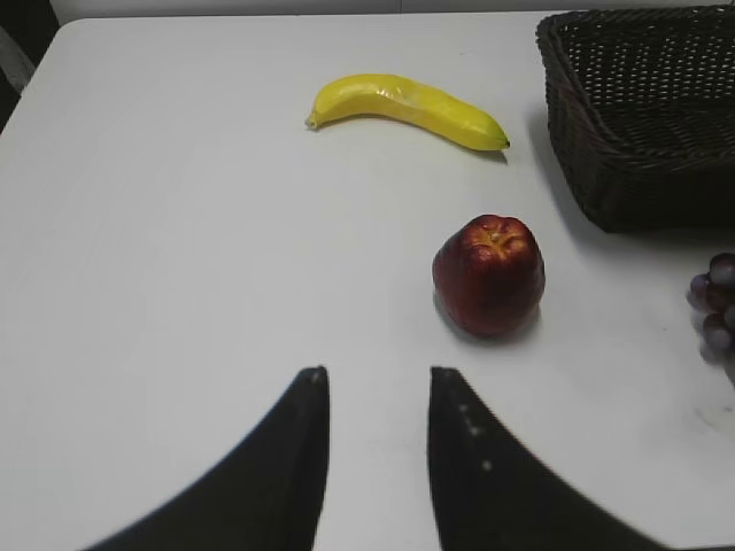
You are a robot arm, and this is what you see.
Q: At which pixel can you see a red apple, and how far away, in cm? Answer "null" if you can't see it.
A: (488, 273), 33 centimeters
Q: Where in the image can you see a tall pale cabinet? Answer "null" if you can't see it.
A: null
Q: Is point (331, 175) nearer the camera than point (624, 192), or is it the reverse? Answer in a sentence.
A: Checking point (331, 175) against point (624, 192), the one with less depth is point (624, 192).
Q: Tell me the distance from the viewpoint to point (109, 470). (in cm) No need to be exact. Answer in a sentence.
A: In camera coordinates, point (109, 470) has a depth of 34 centimeters.
